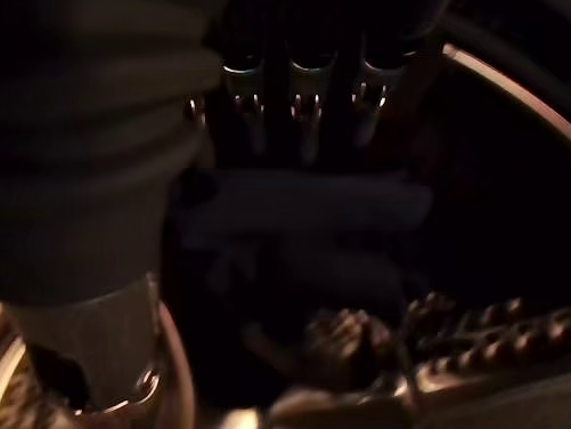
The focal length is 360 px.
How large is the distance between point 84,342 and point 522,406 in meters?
0.117

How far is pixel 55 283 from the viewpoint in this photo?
0.057 metres

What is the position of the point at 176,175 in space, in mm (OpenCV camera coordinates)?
(-20, -7, 66)

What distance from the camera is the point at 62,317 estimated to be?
0.061 m

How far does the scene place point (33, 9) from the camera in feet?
0.126

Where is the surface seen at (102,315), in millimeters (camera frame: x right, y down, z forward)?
(-34, 19, 64)

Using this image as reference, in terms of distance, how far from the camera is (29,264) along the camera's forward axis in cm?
5.4

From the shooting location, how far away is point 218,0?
0.183ft

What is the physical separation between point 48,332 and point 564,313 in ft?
0.454

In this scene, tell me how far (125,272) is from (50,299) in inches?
0.51

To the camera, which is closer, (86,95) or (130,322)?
(86,95)

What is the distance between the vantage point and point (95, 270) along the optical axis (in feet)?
0.193

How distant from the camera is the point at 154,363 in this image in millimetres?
75

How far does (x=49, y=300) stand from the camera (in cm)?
5.9

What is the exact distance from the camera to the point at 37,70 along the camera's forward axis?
0.136 feet

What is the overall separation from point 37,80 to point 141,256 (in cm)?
3.3

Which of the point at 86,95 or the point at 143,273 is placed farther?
the point at 143,273

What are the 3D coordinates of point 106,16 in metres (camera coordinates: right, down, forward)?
(-0.021, -0.023, 0.042)

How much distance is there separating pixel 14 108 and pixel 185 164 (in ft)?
0.090
